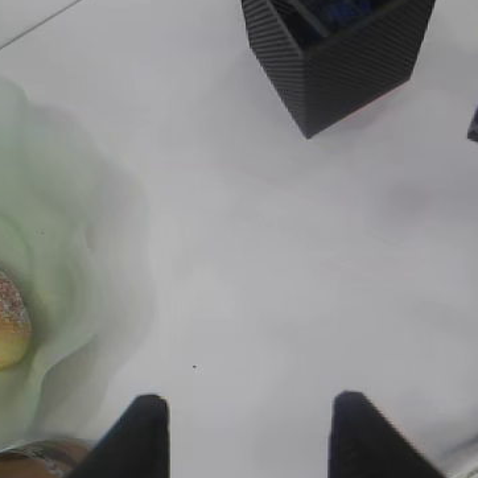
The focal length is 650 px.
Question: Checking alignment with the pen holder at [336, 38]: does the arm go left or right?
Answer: From what I can see, right.

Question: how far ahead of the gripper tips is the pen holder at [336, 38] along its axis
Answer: About 19.7 cm along the axis.

